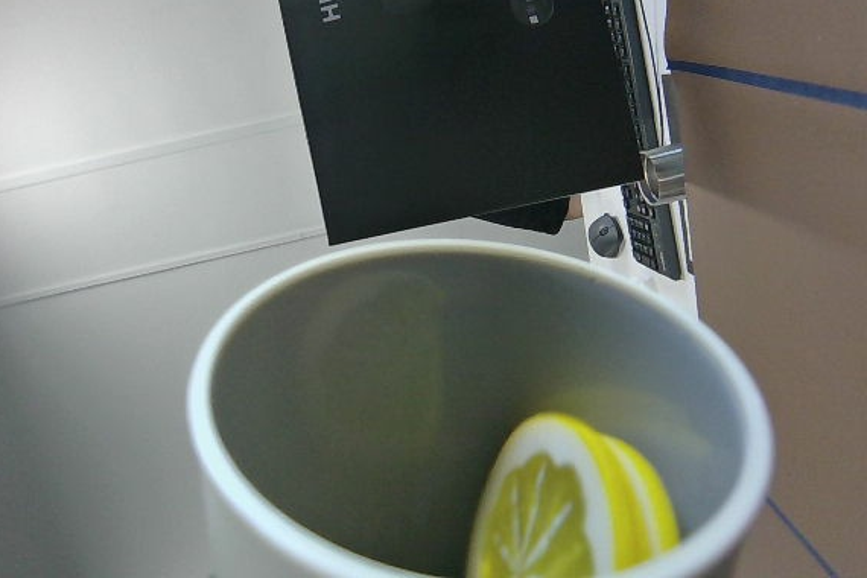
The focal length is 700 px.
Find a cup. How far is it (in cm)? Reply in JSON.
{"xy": [361, 387], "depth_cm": 14.4}
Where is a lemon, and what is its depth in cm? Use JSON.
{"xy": [574, 505], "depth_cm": 13.8}
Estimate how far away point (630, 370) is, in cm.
14.1
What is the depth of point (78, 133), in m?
2.63
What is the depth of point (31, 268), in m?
2.72
